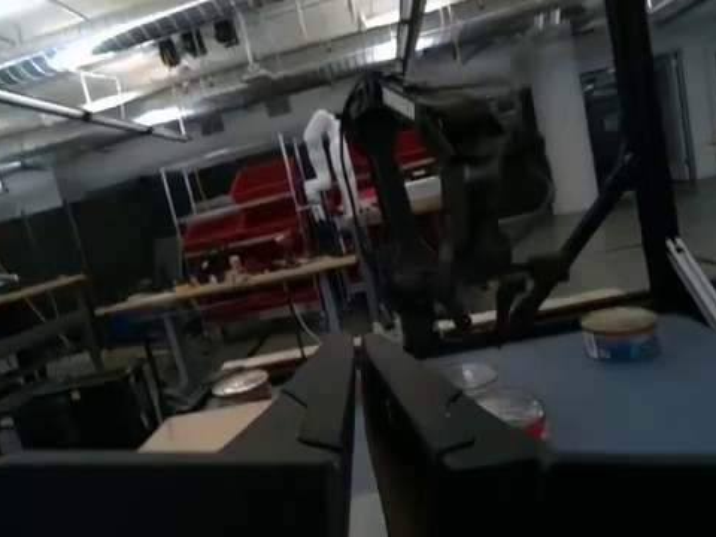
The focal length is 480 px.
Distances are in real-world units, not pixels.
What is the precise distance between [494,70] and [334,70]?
1485mm

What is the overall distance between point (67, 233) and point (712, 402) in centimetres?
474.5

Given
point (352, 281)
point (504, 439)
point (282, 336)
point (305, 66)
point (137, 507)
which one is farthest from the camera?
point (305, 66)

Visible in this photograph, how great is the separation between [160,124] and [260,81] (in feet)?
3.493

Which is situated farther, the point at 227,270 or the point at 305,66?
the point at 305,66

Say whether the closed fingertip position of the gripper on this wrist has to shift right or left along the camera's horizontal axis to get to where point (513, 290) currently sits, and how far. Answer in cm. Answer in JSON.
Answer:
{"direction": "right", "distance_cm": 15.9}

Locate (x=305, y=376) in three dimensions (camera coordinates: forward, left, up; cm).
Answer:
(8.0, 0.9, -1.8)

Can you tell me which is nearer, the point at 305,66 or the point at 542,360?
the point at 542,360

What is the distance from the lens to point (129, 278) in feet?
13.014

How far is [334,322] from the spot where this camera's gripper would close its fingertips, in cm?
312.0

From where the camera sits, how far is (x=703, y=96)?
4.734 meters

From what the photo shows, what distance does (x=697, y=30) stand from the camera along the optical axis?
469.7 centimetres

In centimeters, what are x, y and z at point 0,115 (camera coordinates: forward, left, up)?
(431.9, 339.2, 145.4)

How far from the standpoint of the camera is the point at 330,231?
2980mm

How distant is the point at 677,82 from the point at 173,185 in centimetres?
484.1

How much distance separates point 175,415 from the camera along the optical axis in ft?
2.176

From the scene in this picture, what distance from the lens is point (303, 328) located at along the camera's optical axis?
11.106 feet

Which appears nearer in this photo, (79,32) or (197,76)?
(79,32)

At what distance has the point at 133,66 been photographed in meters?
4.250

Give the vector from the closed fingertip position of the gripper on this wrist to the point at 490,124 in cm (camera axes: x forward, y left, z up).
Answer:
(40.5, -13.4, 17.0)

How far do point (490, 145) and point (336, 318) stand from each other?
2789 millimetres

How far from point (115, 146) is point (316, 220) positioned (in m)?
2.748

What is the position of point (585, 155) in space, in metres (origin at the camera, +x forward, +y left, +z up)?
(4.647, -2.102, 1.046)

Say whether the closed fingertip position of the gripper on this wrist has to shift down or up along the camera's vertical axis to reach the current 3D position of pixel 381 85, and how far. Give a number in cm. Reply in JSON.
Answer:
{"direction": "up", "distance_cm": 27.0}

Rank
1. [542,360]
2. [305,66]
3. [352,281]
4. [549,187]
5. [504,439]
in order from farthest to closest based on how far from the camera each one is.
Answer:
[305,66]
[352,281]
[542,360]
[549,187]
[504,439]

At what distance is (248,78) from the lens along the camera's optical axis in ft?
15.130

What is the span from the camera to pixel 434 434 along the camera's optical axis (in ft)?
0.215
